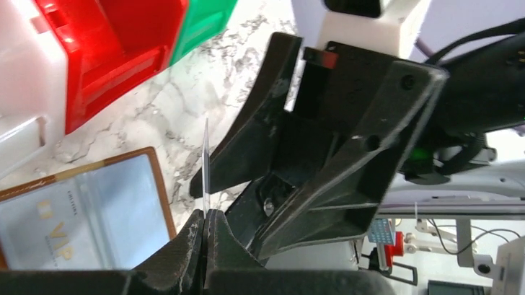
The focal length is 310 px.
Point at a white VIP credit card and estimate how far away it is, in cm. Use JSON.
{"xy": [39, 220], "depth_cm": 19.9}
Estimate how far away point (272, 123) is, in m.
0.214
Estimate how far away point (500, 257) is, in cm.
70.8
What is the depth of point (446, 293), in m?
2.381
